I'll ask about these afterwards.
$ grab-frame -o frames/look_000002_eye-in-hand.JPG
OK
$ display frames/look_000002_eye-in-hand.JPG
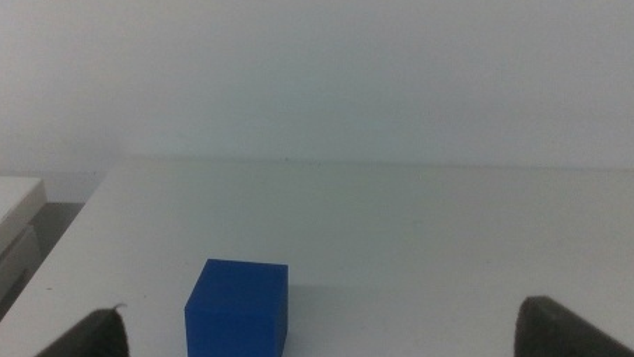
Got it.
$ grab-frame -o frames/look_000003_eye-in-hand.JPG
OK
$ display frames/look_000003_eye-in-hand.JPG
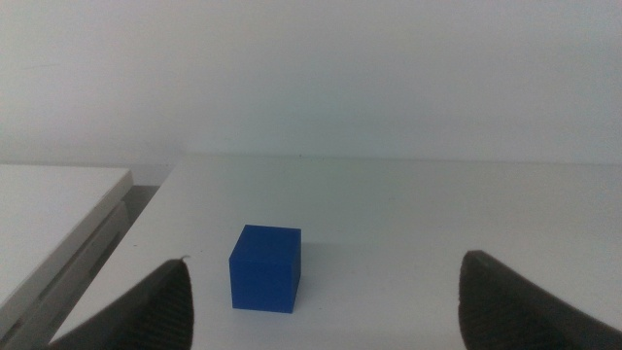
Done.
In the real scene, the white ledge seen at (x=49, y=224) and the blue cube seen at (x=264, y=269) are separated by 289 millimeters, point to point.
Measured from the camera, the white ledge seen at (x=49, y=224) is 483 millimeters away.
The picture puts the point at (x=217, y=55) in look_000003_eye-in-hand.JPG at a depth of 588 millimeters.
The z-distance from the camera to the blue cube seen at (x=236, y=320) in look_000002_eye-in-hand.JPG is 340 millimeters.
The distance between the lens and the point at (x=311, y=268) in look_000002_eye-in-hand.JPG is 474 millimeters.
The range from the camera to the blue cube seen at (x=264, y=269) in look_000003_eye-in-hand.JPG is 343 millimeters.
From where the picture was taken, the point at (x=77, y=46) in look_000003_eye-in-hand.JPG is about 589 millimeters away.
